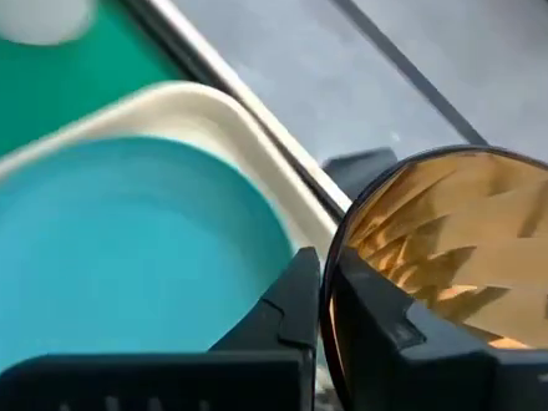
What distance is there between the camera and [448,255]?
13.3cm

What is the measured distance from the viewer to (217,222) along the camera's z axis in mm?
372

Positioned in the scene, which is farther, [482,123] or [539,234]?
[482,123]

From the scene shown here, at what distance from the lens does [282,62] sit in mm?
1502

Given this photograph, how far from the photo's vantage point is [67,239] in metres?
0.336

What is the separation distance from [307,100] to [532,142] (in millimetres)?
973

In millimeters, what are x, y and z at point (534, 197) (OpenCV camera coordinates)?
(83, -3, 123)

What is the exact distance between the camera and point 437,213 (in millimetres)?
129

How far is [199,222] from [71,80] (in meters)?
0.201

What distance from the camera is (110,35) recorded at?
44.3 cm

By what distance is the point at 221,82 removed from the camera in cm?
44.3

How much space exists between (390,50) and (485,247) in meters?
1.693

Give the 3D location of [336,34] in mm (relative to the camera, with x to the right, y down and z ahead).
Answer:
(256, -692, 1612)

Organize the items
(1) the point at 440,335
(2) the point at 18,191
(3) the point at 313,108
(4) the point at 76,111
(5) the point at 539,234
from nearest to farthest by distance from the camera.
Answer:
(1) the point at 440,335 < (5) the point at 539,234 < (2) the point at 18,191 < (4) the point at 76,111 < (3) the point at 313,108

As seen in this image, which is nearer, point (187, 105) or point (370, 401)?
point (370, 401)

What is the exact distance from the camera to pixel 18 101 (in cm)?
39.5

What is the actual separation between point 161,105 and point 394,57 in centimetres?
147.0

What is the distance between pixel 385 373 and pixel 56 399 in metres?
0.044

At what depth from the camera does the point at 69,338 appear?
0.314 meters

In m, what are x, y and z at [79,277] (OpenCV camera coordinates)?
(-0.155, 0.057, 0.331)

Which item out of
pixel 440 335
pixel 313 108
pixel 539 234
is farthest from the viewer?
pixel 313 108

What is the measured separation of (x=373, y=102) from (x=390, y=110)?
0.245 ft

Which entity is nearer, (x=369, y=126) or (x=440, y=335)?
(x=440, y=335)
